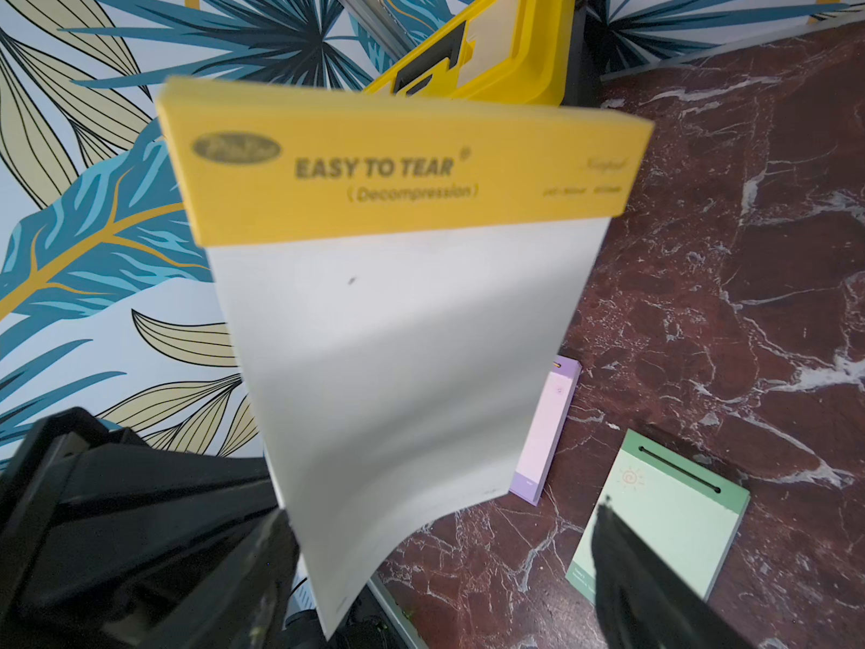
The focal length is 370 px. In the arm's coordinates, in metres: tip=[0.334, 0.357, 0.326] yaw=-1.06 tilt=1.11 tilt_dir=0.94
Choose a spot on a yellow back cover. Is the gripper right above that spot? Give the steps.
Yellow back cover: pixel (295, 163)
Spot straight below the gripper: (674, 529)
Offset right in the picture ≈ 0.028 m, after correcting for the viewing angle (in raw pixels, the point is left of the landing spot)
Offset up in the picture ≈ 0.044 m
Picture right, in the arm's axes = (cos(yaw), sin(yaw)) = (cos(-1.06), sin(-1.06)) = (0.489, -0.872)
Picture up, in the arm's axes = (-sin(yaw), cos(yaw)) = (0.872, 0.489)
Move = offset right × picture right + offset up × picture up = 0.028 × (0.489, -0.872) + 0.044 × (0.872, 0.489) = (0.052, -0.003) m
Target = tip + move = (0.334, 0.357) + (0.052, -0.003) = (0.386, 0.354) m
Length of the move = √(0.052² + (-0.003)²) = 0.052 m
Lined up (within 0.02 m)? 0.052 ≥ 0.02, so no
